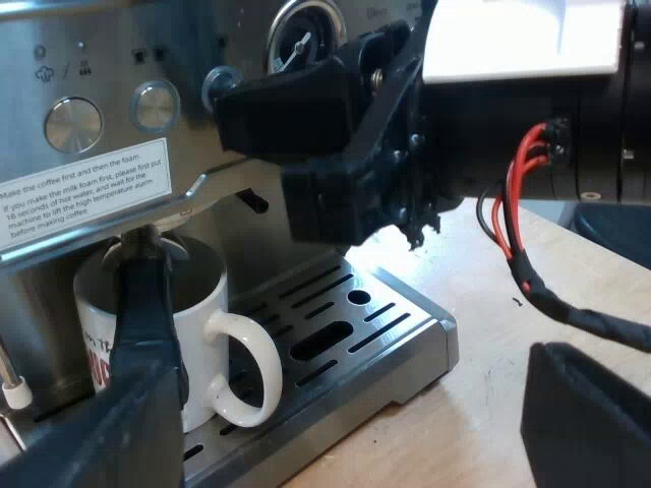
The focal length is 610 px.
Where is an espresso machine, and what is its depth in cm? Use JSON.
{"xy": [112, 147], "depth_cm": 22.1}
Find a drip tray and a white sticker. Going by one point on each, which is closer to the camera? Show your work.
Drip tray: at (362, 341), depth: about 44.8 cm
White sticker: at (46, 202), depth: about 21.3 cm
Depths: 21.3 < 44.8
Closer to the camera: white sticker
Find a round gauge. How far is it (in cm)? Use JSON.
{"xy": [308, 27], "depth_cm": 26.3}
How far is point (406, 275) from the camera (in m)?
0.62
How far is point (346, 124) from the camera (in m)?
0.19
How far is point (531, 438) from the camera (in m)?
0.12
